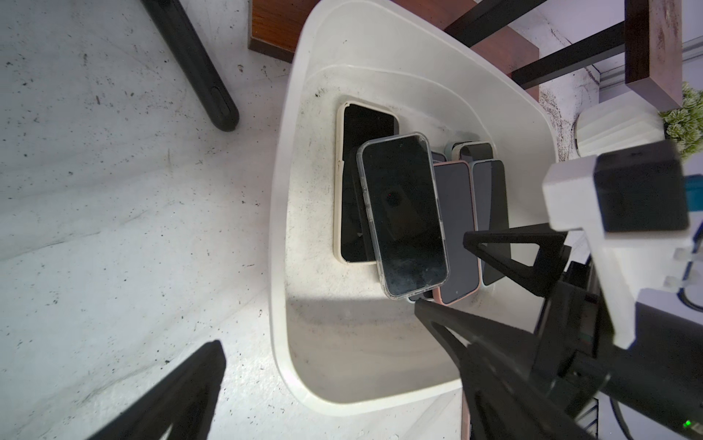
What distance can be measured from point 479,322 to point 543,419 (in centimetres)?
11.0

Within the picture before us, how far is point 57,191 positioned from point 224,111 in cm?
11.3

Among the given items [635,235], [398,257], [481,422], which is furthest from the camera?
[398,257]

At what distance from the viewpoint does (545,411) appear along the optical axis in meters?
0.065

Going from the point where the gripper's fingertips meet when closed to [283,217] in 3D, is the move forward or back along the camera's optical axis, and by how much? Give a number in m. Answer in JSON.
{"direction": "forward", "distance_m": 0.048}

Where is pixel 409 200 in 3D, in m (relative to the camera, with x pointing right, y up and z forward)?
(0.067, 0.017, 0.264)

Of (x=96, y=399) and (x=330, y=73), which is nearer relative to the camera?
(x=96, y=399)

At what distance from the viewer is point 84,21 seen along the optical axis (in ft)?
0.526

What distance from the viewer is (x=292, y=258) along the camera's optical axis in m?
0.226

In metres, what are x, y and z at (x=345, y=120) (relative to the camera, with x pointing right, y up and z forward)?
(-0.001, 0.089, 0.244)

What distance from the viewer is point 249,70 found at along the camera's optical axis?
21.0 centimetres

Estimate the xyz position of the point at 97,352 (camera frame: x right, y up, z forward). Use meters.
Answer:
(-0.164, -0.084, 0.162)

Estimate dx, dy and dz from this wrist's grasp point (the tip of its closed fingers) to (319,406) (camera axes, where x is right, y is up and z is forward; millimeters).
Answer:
(-17, -59, 58)

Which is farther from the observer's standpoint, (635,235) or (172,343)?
(172,343)

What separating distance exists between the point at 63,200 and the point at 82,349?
0.298 ft

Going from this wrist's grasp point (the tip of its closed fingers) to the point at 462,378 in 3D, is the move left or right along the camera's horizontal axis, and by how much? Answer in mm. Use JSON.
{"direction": "right", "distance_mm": 47}

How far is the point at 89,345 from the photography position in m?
0.160

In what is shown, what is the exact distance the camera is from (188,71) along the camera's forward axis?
0.590ft

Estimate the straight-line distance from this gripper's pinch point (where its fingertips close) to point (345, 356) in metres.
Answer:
0.136

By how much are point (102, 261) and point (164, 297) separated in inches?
1.71

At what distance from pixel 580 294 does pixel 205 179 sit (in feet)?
0.906

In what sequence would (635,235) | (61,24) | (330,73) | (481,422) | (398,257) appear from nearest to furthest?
1. (481,422)
2. (635,235)
3. (61,24)
4. (330,73)
5. (398,257)

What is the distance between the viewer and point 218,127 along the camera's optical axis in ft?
0.639

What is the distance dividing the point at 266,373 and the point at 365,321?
0.105 metres

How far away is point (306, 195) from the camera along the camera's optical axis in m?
0.234

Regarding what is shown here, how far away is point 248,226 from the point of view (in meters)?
0.208
